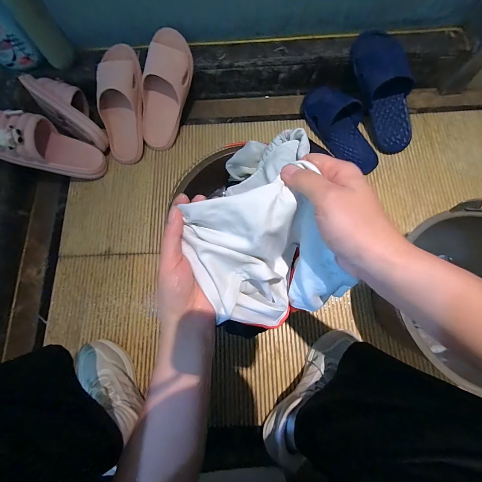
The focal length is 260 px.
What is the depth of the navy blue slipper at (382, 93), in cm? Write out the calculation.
Edge pixels: (371, 31), (402, 151)
Actual size across the line of sight ≈ 28.7 cm
Size in pixels = sqrt((402 - 371)^2 + (151 - 31)^2) = 124 px
Distance from the camera = focal length * actual size / size in pixels = 260 * 28.7 / 124 = 60.2 cm
